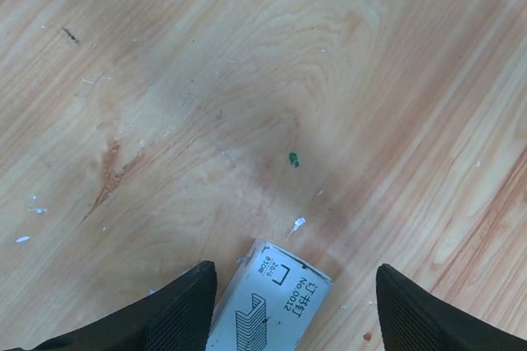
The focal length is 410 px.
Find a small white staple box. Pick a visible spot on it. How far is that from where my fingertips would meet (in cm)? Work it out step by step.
Where the fingertips would meet: at (294, 271), depth ≈ 14.9 cm
Small white staple box: at (276, 291), depth ≈ 14.2 cm
Ahead = object depth - fingertip depth = 14.2 - 14.9 = -0.7 cm
Right of the fingertips ≈ -0.6 cm
Down from the fingertips ≈ 0.6 cm
Straight-line distance = √(ahead² + right² + down²) = √((-0.7)² + (-0.6)² + 0.6²) = 1.1 cm
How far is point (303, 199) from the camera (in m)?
0.16
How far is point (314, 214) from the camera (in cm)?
16.5
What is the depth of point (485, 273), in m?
0.19
